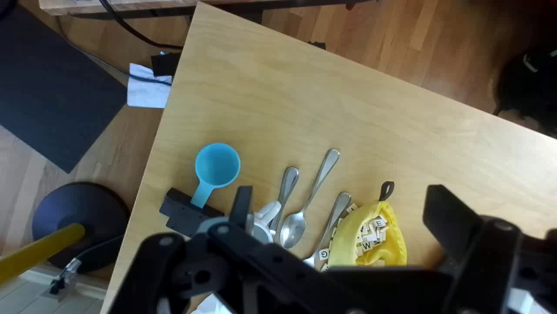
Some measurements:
> how far between the letter tile seen at x=379, y=222 and the yellow pouch seen at x=343, y=252
No need to be exact. Answer in a sentence.
It comes to 9 cm.
> From the camera's viewpoint, is the surface at x=149, y=74 closer in than the letter tile seen at x=379, y=222? Return a boolean.
False
> Find how much deeper the surface at x=380, y=56 is than the yellow pouch seen at x=343, y=252 in this image. No need to be exact. Tell me briefly.
Roughly 79 cm farther from the camera.
> Of the table seen at x=370, y=126 and the surface at x=67, y=88, which is a longer way from the camera? Answer in a sentence.
I'd go with the surface at x=67, y=88.
> the depth at the surface at x=194, y=137? No need to be exact. Tell me briefly.
About 54 cm from the camera.
